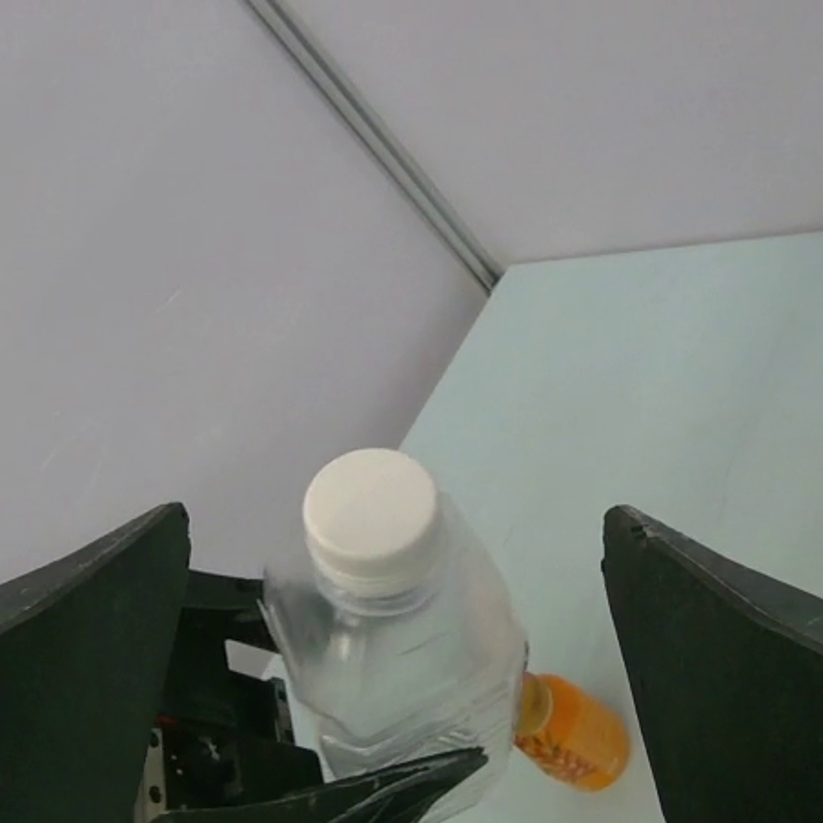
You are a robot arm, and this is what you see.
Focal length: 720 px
A robot reported the white cap located at column 374, row 501 as the more distant object compared with the small orange bottle located at column 576, row 738. Was that report accurate?
(a) yes
(b) no
(b)

If your gaze crosses the photo side to side and lands on the small orange bottle located at column 576, row 738 earlier than the white cap located at column 374, row 501, which edge is it heading toward, right or left?
(a) left
(b) right
(a)

With x increasing to the right across the image, is the x-coordinate of the small orange bottle located at column 576, row 738 greater than that of the white cap located at column 374, row 501?
(a) no
(b) yes
(b)

If the white cap located at column 374, row 501 and the small orange bottle located at column 576, row 738 were slid sideways until both sat on one line of sight from the camera, which would block the view of the other, the white cap located at column 374, row 501 or the small orange bottle located at column 576, row 738?
(a) the small orange bottle
(b) the white cap
(b)

